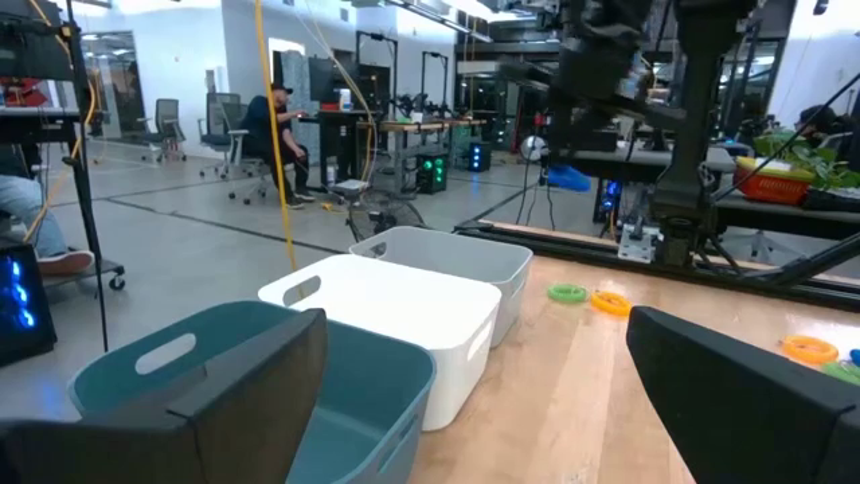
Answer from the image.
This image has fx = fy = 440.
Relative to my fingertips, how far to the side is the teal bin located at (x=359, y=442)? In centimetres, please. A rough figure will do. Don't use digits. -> left seven centimetres
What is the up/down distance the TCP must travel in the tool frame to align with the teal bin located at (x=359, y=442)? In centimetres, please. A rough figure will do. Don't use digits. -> down nineteen centimetres
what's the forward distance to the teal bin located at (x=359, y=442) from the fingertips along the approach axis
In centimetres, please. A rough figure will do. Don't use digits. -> sixteen centimetres
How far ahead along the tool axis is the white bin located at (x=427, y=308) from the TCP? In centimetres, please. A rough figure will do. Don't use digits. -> thirty centimetres
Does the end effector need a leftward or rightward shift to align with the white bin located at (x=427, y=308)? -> left
